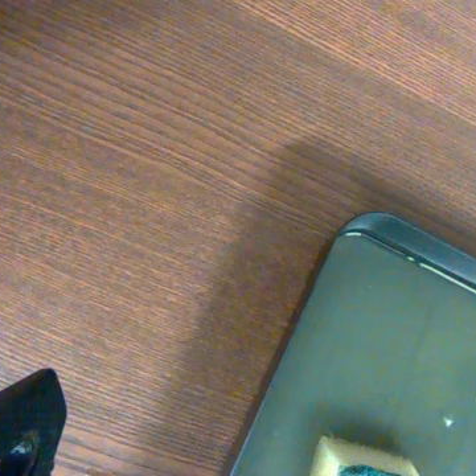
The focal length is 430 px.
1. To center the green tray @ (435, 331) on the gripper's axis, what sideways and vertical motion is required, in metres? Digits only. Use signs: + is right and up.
[0.095, -0.090]
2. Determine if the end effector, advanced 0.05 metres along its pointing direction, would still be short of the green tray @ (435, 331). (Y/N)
Y
